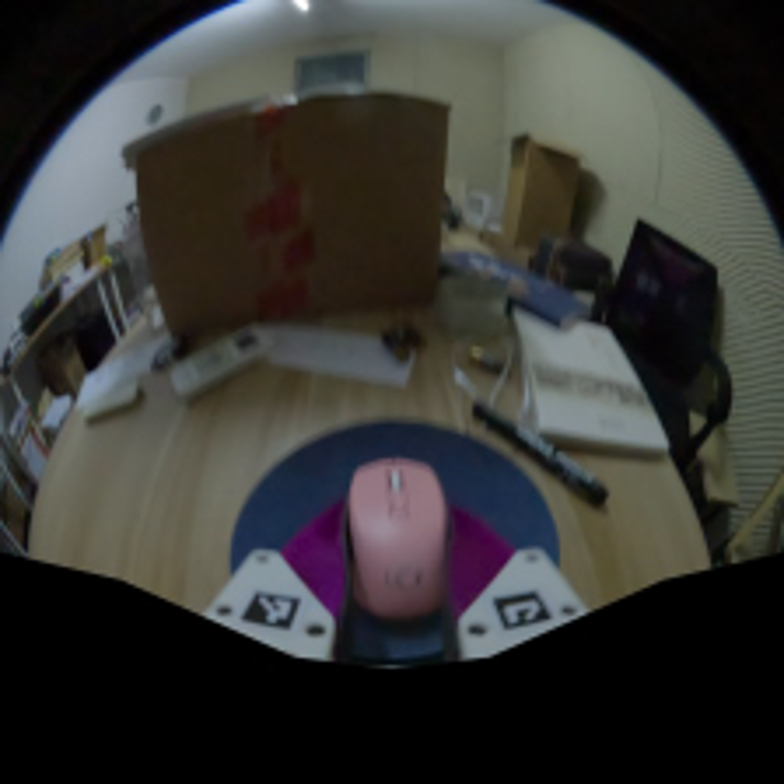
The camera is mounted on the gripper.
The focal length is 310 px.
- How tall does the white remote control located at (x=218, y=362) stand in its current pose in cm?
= 1.9
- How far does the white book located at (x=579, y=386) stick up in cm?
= 1.9
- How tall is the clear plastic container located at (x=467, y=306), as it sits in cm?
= 4.9
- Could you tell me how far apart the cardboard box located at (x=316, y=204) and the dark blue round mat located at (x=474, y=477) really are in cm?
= 33.6
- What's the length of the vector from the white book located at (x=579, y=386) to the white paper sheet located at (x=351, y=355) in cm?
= 25.7
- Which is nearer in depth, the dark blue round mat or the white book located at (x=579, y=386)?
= dark blue round mat
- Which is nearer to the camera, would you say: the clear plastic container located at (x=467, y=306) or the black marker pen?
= black marker pen
